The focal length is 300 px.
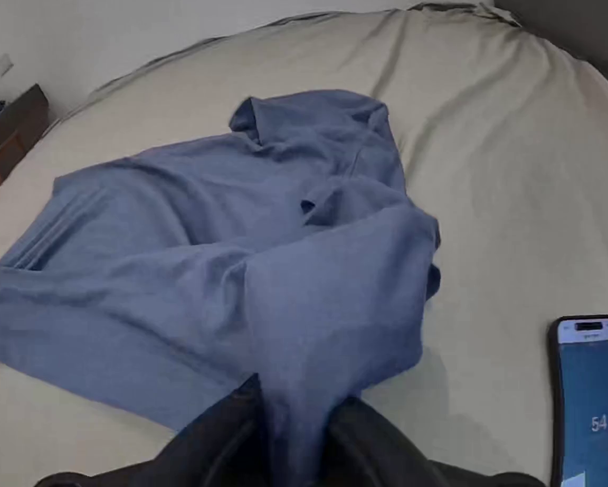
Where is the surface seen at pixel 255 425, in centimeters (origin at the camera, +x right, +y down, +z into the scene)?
(-1.4, 5.3, 7.7)

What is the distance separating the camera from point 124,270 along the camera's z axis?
0.261m

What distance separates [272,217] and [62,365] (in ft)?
0.848

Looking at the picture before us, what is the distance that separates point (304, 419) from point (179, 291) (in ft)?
0.606

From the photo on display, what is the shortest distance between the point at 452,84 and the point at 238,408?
51.1cm

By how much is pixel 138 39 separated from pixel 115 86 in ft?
0.852

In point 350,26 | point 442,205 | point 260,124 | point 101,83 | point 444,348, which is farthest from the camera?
point 101,83

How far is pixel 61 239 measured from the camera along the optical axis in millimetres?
345

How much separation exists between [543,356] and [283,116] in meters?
0.373

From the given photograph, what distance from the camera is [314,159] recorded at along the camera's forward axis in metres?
0.321

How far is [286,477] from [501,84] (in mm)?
569

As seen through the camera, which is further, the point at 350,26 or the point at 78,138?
the point at 350,26

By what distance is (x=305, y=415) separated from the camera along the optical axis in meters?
0.082

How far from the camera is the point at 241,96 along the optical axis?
510mm

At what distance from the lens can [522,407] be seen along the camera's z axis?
0.466ft

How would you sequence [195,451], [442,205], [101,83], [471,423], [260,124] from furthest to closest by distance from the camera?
[101,83] → [260,124] → [442,205] → [471,423] → [195,451]

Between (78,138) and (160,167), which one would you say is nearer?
(160,167)

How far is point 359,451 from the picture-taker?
0.204ft

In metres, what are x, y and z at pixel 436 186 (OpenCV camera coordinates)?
(0.128, -0.056, 0.271)

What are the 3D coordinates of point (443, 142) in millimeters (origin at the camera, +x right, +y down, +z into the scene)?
(161, -116, 311)

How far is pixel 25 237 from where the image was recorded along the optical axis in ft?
1.292

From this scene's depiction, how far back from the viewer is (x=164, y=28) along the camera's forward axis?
1.009 meters

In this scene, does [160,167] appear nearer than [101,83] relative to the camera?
Yes
